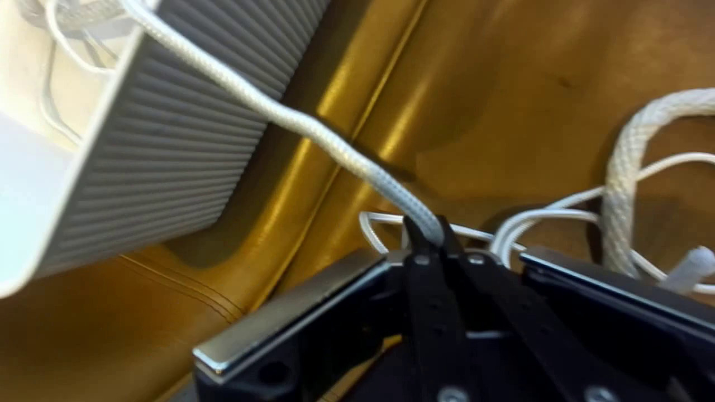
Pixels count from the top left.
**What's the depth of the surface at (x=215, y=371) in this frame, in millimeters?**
83 millimeters

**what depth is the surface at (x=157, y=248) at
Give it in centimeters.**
30.2 centimeters

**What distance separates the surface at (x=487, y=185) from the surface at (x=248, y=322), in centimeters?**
23.0 centimeters

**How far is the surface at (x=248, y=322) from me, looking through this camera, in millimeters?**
99 millimeters

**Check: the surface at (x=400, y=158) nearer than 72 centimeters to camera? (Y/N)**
Y

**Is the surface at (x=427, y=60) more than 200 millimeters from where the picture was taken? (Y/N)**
Y

